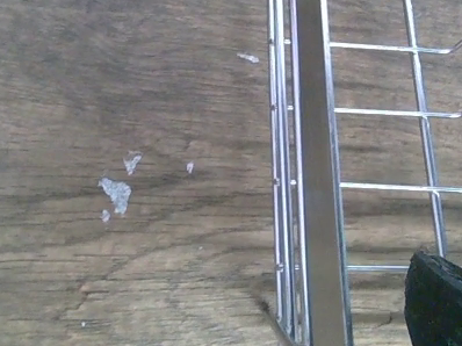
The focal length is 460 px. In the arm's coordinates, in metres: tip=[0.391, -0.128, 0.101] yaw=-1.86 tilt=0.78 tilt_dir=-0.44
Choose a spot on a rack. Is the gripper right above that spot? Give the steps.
Rack: pixel (331, 269)
Where the gripper would land: (161, 282)
Gap right in the image: about 0.020 m
Gap up in the image: about 0.003 m
Image right, in the arm's axes = (cos(yaw), sin(yaw)) = (cos(-1.86), sin(-1.86)) = (-0.285, -0.958)
Image up, in the arm's axes = (-sin(yaw), cos(yaw)) = (0.958, -0.285)
Move = gap right * image right + gap up * image up = 0.020 * (-0.285, -0.958) + 0.003 * (0.958, -0.285) = (-0.003, -0.020) m
New position = tip + move = (0.391, -0.128) + (-0.003, -0.020) = (0.388, -0.148) m
Distance to move = sqrt((-0.003)^2 + (-0.020)^2) = 0.02022 m
Lined up (within 0.02 m)? 0.02022 >= 0.02, so no
